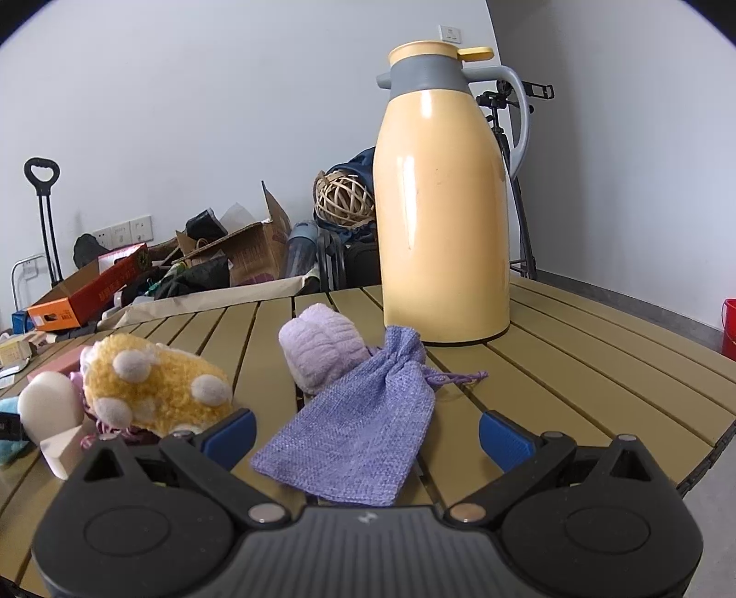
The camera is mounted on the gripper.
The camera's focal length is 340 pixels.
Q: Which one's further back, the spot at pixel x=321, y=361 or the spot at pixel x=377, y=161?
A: The spot at pixel x=377, y=161
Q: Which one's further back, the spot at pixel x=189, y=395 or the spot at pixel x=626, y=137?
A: The spot at pixel x=626, y=137
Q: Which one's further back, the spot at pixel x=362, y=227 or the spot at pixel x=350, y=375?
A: The spot at pixel x=362, y=227
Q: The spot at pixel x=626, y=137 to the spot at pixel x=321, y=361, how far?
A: 234.3cm
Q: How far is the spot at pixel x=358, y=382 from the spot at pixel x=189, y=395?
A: 10.7cm
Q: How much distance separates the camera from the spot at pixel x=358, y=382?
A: 22.0cm
